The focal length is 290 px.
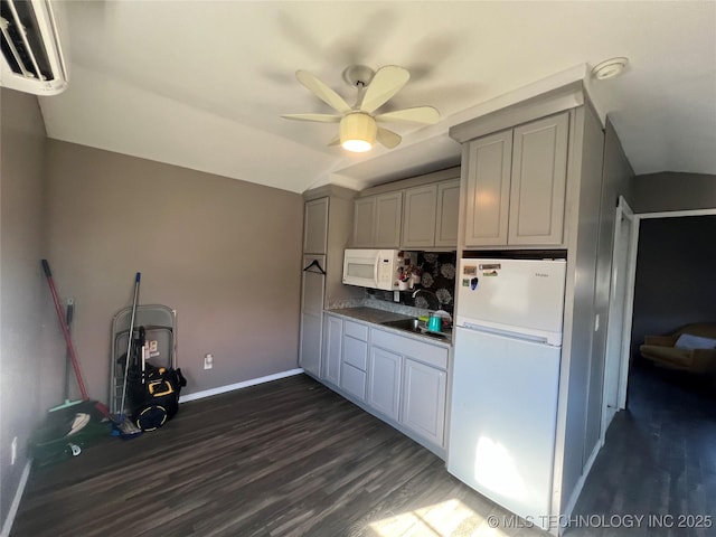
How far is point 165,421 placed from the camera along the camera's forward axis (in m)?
2.52

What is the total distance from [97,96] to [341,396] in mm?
3278

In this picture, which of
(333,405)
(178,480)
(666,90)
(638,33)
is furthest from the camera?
(333,405)

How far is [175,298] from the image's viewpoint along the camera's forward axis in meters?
2.88

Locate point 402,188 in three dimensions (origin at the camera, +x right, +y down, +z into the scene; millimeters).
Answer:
(453, -821, 2998)

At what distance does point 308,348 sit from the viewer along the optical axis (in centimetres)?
366

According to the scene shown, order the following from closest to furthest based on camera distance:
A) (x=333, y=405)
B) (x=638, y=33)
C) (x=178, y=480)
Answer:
(x=638, y=33) → (x=178, y=480) → (x=333, y=405)

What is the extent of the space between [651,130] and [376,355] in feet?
8.93

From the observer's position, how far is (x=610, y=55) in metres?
1.39

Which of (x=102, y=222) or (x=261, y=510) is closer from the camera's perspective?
(x=261, y=510)

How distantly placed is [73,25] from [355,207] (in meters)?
2.59

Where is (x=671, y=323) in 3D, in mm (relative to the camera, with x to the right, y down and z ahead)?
(5037, 889, 4691)

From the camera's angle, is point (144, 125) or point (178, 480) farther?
point (144, 125)

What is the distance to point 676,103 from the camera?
1.73 m

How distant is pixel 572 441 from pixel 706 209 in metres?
2.58

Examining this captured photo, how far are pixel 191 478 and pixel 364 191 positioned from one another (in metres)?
3.00

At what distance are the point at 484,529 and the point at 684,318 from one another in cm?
538

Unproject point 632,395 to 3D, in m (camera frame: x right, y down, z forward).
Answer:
(3.25, 1.50, 3.45)

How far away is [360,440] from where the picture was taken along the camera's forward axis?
2.45 meters

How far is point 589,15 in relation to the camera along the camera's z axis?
1.18 m

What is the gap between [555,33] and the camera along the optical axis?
130 cm

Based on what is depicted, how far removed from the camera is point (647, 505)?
1864 mm

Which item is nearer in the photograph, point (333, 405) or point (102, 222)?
point (102, 222)
